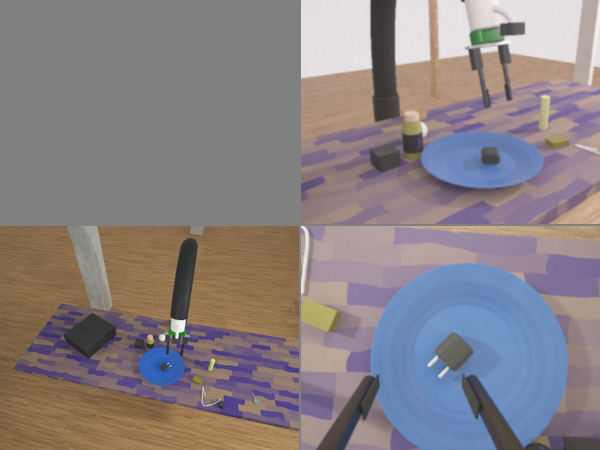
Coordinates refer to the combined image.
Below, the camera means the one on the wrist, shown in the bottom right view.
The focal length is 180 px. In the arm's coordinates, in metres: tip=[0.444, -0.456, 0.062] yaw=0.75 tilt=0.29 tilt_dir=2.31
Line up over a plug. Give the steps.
Plug: pixel (453, 352)
Spot straight below the gripper: (420, 364)
Offset right in the image ≈ 0.038 m
Offset up in the image ≈ 0.016 m
Image right, in the arm's axes = (cos(yaw), sin(yaw)) = (cos(0.75), sin(0.75)) = (0.732, 0.682)
Image up, in the arm's axes = (-sin(yaw), cos(yaw)) = (-0.682, 0.732)
Move = offset right · image right + offset up · image up = 0.038 · (0.732, 0.682) + 0.016 · (-0.682, 0.732) = (0.017, 0.038) m
New position = tip + move = (0.444, -0.456) + (0.017, 0.038) = (0.461, -0.418) m
Distance to move = √(0.017² + 0.038²) = 0.042 m
Lined up before moving (within 0.02 m)? 0.042 ≥ 0.02, so no
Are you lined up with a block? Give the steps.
Block: pixel (319, 315)
Spot straight below the gripper: (420, 364)
Offset right in the image ≈ -0.128 m
Offset up in the image ≈ 0.062 m
Image right, in the arm's axes = (cos(yaw), sin(yaw)) = (cos(0.75), sin(0.75)) = (0.732, 0.682)
Image up, in the arm's axes = (-sin(yaw), cos(yaw)) = (-0.682, 0.732)
Move = offset right · image right + offset up · image up = -0.128 · (0.732, 0.682) + 0.062 · (-0.682, 0.732) = (-0.136, -0.042) m
New position = tip + move = (0.444, -0.456) + (-0.136, -0.042) = (0.308, -0.498) m
Distance to move = √((-0.136)² + (-0.042)²) = 0.142 m
Lined up (within 0.02 m)? 0.142 ≥ 0.02, so no
